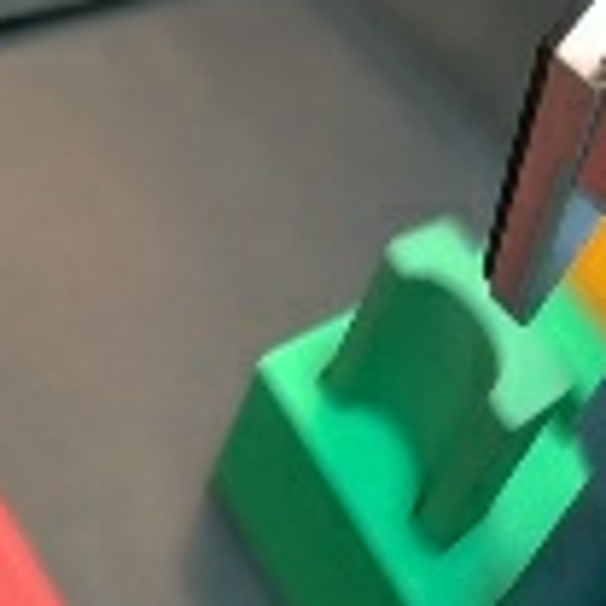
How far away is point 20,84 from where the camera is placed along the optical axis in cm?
41.7

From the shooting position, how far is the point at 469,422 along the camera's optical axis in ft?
0.93

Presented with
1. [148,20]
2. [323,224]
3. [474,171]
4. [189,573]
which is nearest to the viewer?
[189,573]

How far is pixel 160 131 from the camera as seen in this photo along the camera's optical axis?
0.44m

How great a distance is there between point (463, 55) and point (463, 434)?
0.34 metres

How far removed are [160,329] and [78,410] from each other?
0.05 m

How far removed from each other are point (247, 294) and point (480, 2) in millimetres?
255

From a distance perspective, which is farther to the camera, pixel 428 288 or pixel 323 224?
pixel 323 224

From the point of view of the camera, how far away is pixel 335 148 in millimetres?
499

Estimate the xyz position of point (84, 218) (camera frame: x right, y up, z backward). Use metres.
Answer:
(-0.094, 0.027, -0.387)

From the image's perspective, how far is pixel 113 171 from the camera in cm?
41.2

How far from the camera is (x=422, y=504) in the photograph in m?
0.30

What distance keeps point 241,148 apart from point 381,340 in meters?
0.18

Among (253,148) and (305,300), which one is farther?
(253,148)

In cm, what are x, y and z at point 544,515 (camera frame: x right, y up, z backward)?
(8.6, -5.6, -33.3)

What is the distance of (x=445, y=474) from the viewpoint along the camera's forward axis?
0.29 m

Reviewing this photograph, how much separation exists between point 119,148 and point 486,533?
214 millimetres

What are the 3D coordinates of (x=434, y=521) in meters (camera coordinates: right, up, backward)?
(0.042, -0.052, -0.297)

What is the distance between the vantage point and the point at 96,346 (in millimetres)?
353

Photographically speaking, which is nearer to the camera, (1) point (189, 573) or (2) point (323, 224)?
(1) point (189, 573)

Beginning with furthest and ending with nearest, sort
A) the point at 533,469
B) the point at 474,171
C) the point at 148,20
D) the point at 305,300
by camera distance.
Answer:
the point at 474,171 > the point at 148,20 > the point at 305,300 > the point at 533,469

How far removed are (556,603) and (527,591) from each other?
0.41 inches

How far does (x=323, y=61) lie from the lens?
544 millimetres
